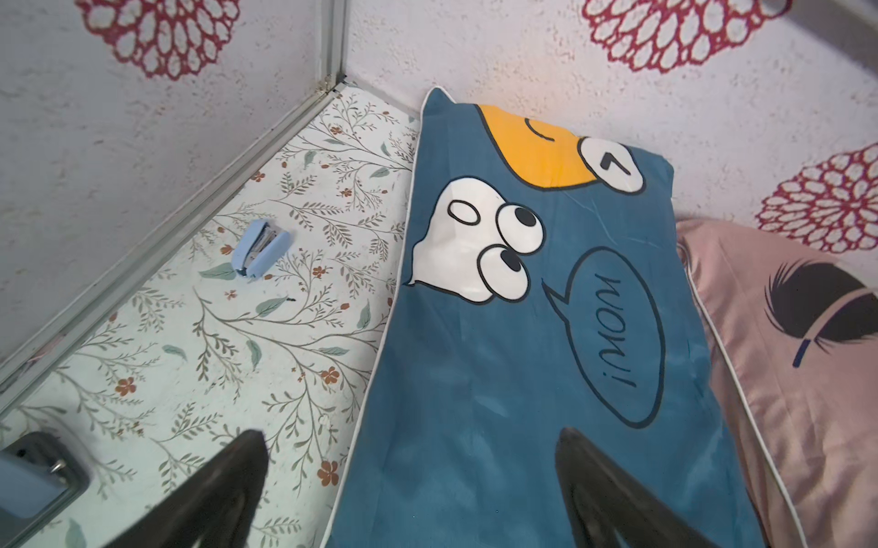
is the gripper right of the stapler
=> Yes.
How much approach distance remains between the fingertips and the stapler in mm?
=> About 227 mm.
